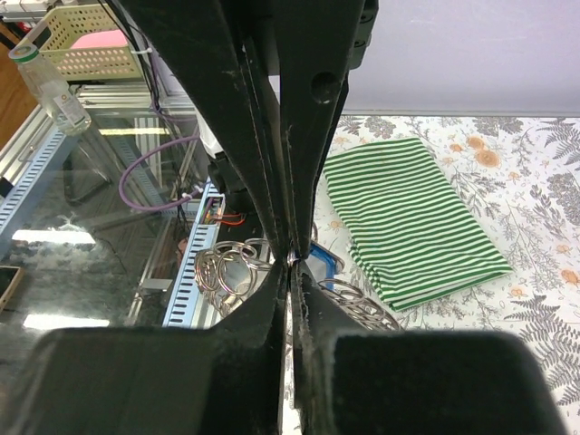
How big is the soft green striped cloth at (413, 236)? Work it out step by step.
Physical span ~ 27.7 cm
Edge pixels: (353, 149), (451, 291)
Span in pixels = sqrt((451 - 353)**2 + (291 - 149)**2) = 173 px
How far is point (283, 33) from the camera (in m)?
0.079
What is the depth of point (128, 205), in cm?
60.2
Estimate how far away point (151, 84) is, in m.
0.744
